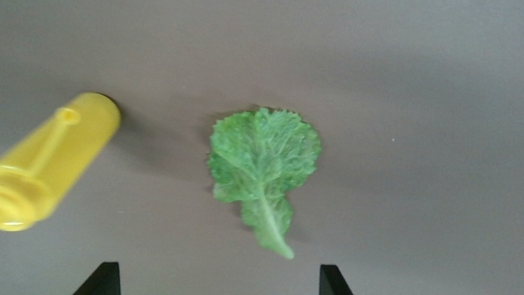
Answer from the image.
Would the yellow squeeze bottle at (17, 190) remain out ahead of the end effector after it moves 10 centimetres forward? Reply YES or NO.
NO

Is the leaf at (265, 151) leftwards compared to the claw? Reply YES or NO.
NO

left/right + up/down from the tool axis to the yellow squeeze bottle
left: 12.8 centimetres; up: 2.8 centimetres

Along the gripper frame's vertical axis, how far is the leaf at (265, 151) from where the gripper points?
up: 3.7 centimetres

